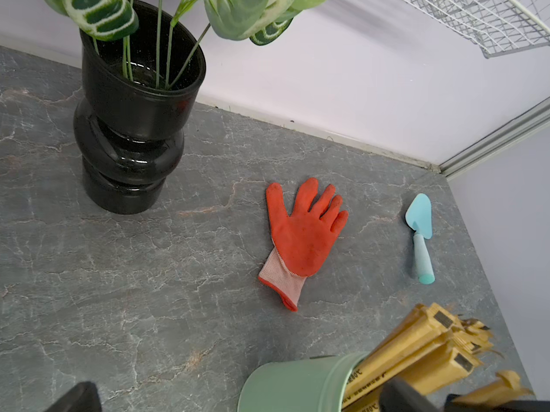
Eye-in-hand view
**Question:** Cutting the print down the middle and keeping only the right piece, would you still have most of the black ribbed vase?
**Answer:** No.

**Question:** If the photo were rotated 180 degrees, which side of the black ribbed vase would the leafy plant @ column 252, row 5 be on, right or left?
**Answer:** Left.

